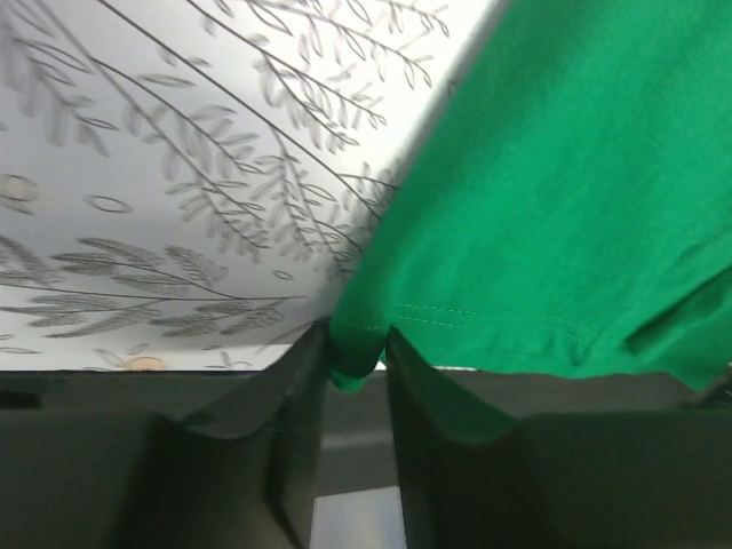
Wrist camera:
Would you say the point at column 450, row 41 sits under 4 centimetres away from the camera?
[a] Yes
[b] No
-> b
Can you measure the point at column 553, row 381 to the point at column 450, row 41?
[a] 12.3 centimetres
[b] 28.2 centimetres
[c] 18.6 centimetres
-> c
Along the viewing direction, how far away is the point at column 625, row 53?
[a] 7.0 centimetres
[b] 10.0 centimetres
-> b
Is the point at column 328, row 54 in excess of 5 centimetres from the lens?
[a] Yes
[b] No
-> a
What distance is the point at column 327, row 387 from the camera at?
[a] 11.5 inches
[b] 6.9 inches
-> b
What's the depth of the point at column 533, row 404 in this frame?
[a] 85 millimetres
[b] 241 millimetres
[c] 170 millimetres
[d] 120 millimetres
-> b
